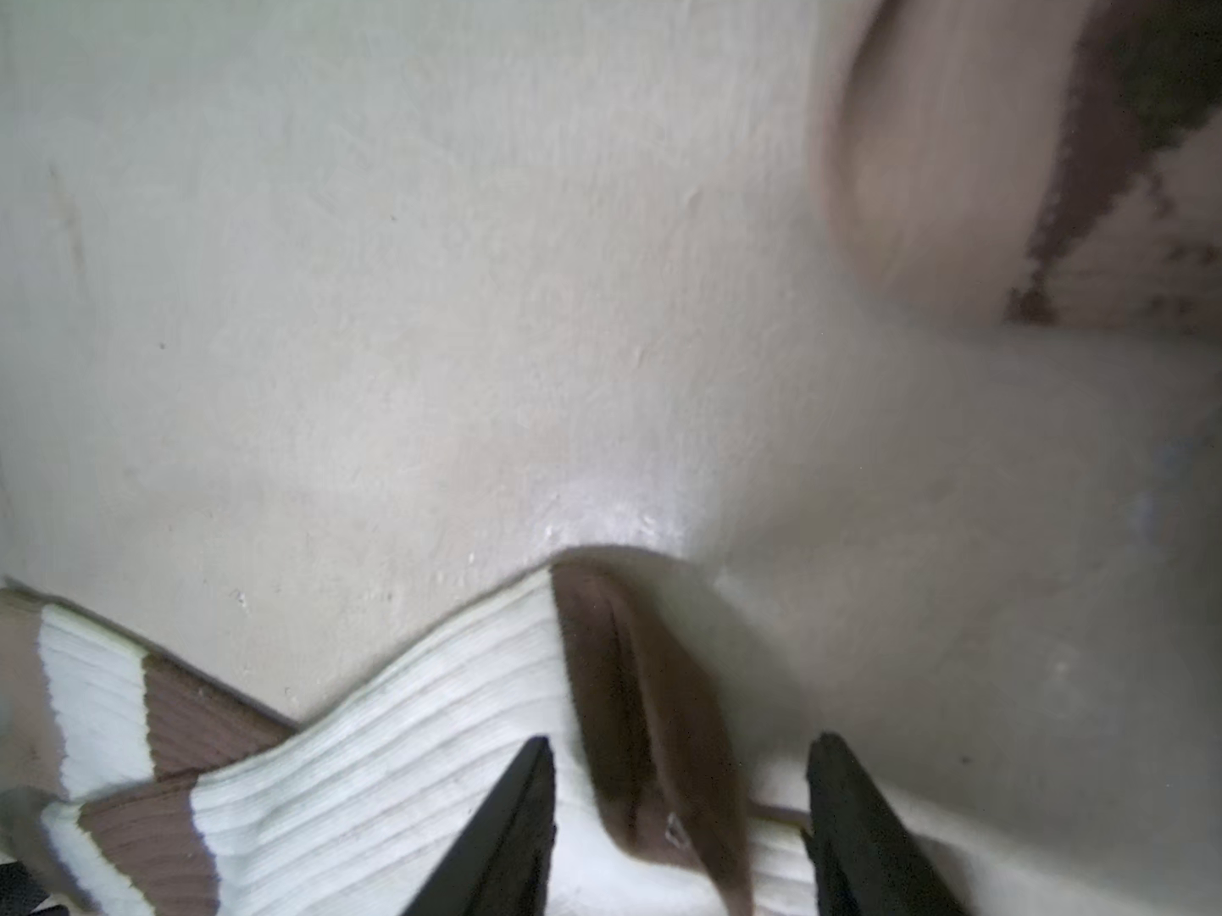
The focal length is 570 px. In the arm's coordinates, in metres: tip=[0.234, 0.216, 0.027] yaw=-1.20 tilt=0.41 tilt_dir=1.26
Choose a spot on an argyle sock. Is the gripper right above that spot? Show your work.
Argyle sock: at (1180, 141)
Where the gripper would land: (700, 743)
Error right in the picture ≈ 0.054 m
Error up in the picture ≈ 0.086 m
Picture right, in the arm's axes = (cos(yaw), sin(yaw)) = (cos(-1.20), sin(-1.20)) = (0.362, -0.932)
Picture up, in the arm's axes = (-sin(yaw), cos(yaw)) = (0.932, 0.362)
Move = error right × picture right + error up × picture up = 0.054 × (0.362, -0.932) + 0.086 × (0.932, 0.362) = (0.100, -0.019) m
New position = tip + move = (0.234, 0.216) + (0.100, -0.019) = (0.334, 0.197) m
Length of the move = √(0.100² + (-0.019)²) = 0.102 m
Lined up (within 0.02 m)? 0.102 ≥ 0.02, so no
